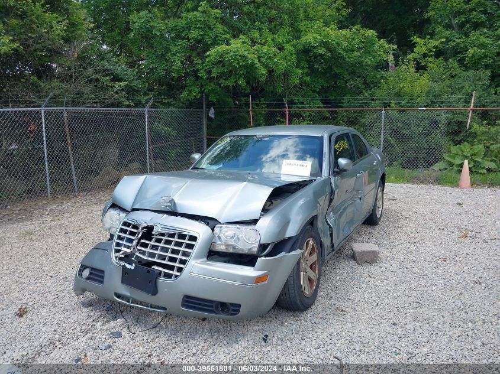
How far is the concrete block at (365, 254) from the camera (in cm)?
465.6
